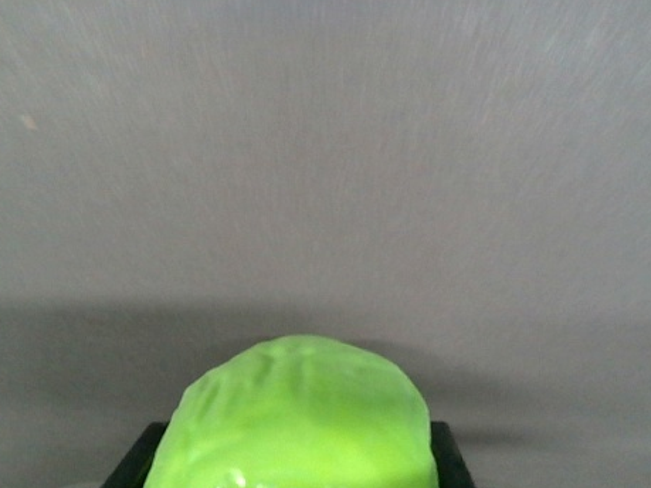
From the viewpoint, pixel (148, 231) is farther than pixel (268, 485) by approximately 67 millimetres.
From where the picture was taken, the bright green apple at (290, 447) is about 109 millimetres away.
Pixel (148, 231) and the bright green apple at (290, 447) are 91 millimetres apart.
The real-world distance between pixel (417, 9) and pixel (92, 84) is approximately 101 millimetres.
